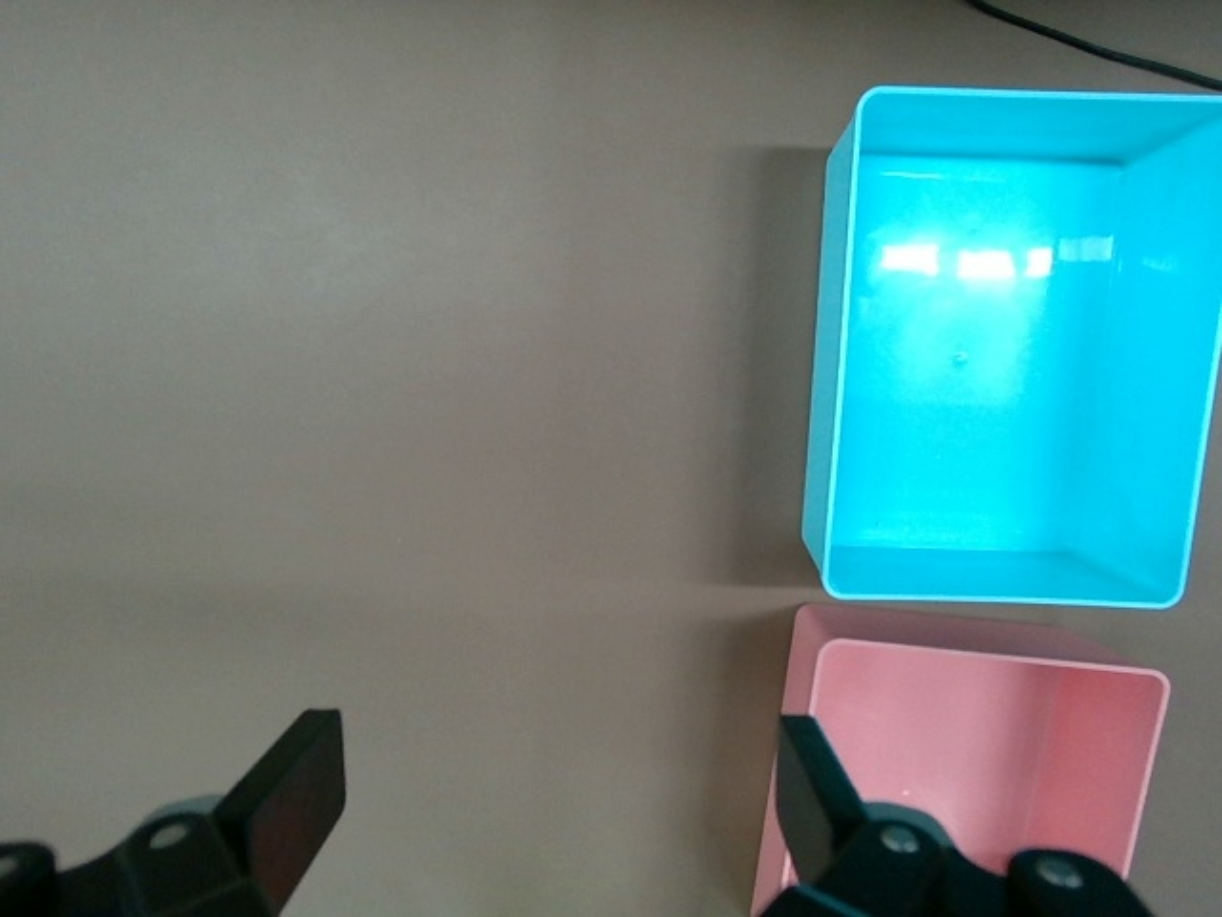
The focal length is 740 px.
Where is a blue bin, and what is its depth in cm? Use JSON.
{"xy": [1020, 276], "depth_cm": 54.9}
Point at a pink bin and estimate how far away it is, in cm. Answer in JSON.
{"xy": [1012, 730], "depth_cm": 59.5}
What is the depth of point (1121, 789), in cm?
51.8
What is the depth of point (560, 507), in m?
0.579
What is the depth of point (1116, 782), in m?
0.524
